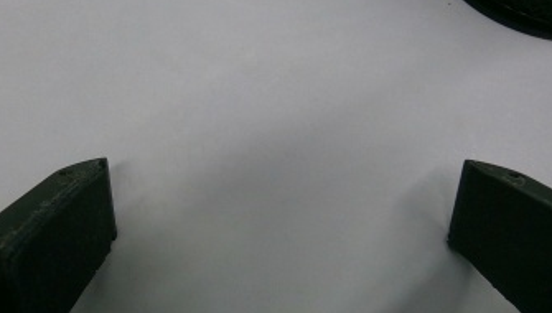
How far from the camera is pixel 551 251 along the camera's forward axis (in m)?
0.07

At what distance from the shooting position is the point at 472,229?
0.278ft

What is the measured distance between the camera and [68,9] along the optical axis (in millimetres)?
129

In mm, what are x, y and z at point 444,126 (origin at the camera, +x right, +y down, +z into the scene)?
(53, -10, 118)

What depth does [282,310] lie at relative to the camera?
9.2cm

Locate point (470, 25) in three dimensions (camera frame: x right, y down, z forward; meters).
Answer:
(0.072, -0.049, 0.137)

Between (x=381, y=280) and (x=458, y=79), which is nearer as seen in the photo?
(x=381, y=280)

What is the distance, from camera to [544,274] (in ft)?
0.23

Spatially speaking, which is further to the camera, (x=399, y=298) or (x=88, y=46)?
(x=88, y=46)

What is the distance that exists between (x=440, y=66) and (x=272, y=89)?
60mm

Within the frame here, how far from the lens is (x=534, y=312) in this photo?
7.1 cm

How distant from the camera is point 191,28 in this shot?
128 mm

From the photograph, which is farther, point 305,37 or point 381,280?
point 305,37

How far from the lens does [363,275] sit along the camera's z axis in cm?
9.7

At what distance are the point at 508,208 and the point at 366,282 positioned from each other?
1.52 inches

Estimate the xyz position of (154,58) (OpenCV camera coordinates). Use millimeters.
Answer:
(-43, -34, 122)

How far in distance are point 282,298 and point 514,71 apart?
11.0 centimetres

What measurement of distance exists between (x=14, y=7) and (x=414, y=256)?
0.16 metres

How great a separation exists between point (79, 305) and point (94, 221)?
0.03m

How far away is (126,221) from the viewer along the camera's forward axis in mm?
98

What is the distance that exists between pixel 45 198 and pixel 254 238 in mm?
54
